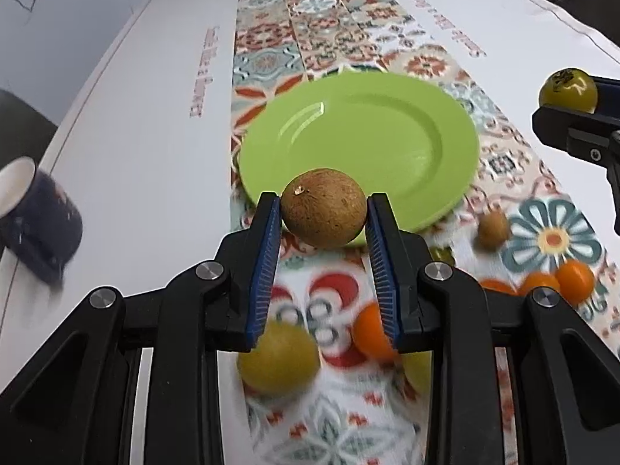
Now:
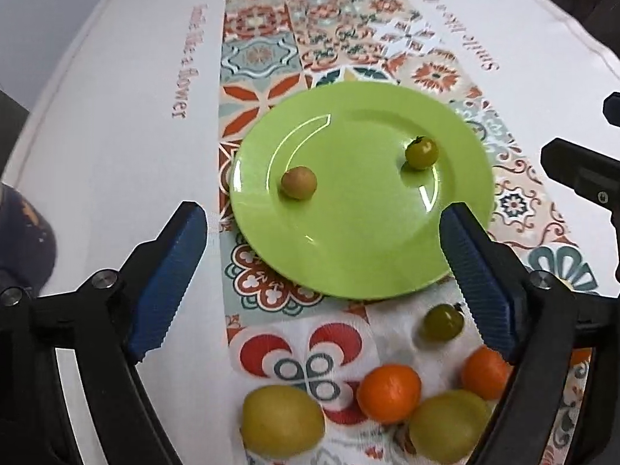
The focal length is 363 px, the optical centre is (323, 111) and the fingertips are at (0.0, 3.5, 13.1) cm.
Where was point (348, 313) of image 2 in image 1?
[345, 262]
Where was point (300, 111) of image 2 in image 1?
[299, 101]
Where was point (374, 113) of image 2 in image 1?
[367, 97]
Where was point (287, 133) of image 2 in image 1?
[288, 120]
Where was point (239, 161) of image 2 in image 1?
[245, 145]
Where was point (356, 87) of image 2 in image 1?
[350, 77]
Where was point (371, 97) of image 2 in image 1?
[364, 84]
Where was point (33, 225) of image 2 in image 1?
[62, 202]
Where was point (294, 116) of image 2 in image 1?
[294, 105]
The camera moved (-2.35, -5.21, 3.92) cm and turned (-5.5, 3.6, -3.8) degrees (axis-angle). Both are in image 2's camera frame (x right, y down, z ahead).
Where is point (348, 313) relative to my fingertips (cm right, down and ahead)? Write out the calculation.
In image 1: (345, 262)
Lens distortion: too large to triangulate
Depth ≈ 22.4 cm
Right of the camera ≈ 1.8 cm
Down from the camera ≈ 14.0 cm
Offset = (right, down, depth) - fingertips = (1.8, 14.0, 22.4) - (0.0, 3.5, 13.1) = (1.8, 10.5, 9.3) cm
Between the fingers? no
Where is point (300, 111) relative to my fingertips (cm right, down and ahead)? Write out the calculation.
In image 1: (299, 101)
Lens distortion: small
Without the rotation = (299, 101) rotated by (5.5, -3.6, 3.8) degrees = (278, 63)
Disparity in y = 63 - 111 = -48 px
Pixels from centre = 63 - 111 = -48 px
Depth = (focal length · move down - pixels from centre · move ahead) / disparity = (363 · (-5.21) - (-48) · 3.92) / (-48) = (-1891.23 - (-188.16)) / (-48) = -1703.07 / (-48) = 35.5 cm
Right of the camera = (x - centre x) · depth / focal length = (300 - 323) · 35.5 / 363 = -2.2 cm
Down from the camera = (y - centre y) · depth / focal length = (111 - 111) · 35.5 / 363 = 0.0 cm
Offset = (right, down, depth) - fingertips = (-2.2, 0.0, 35.5) - (0.0, 3.5, 13.1) = (-2.2, -3.5, 22.4) cm
Between the fingers? no
